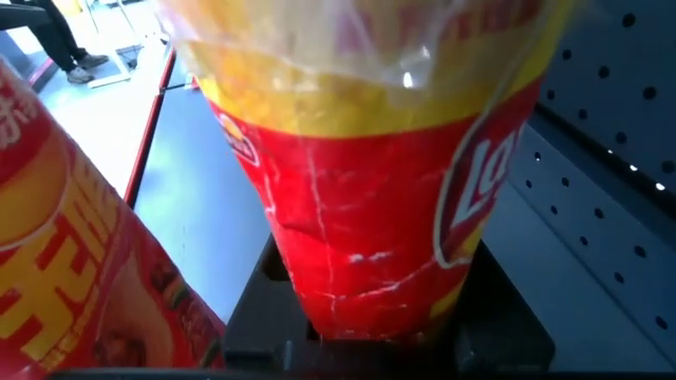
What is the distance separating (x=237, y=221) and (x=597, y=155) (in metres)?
0.218

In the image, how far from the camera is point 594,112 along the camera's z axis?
0.179 meters

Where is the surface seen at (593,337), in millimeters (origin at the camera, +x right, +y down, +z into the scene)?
(123, 69, 161)

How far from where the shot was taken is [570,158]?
0.627 ft

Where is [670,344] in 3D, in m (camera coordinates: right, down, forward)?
(0.148, 0.068, 0.151)

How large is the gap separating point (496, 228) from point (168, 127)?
29.0cm

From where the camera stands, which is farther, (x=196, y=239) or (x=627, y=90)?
(x=196, y=239)

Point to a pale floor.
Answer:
[94, 116]

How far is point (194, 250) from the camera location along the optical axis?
22.6 centimetres

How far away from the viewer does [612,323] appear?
0.163 meters

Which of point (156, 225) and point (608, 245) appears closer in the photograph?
point (608, 245)

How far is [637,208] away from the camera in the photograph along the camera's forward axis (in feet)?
0.535

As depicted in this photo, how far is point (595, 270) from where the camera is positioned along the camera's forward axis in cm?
18.0

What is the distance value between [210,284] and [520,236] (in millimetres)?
186

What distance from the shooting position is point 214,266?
21.5 cm

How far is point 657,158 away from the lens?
0.155m

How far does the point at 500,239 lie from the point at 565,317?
0.169 feet
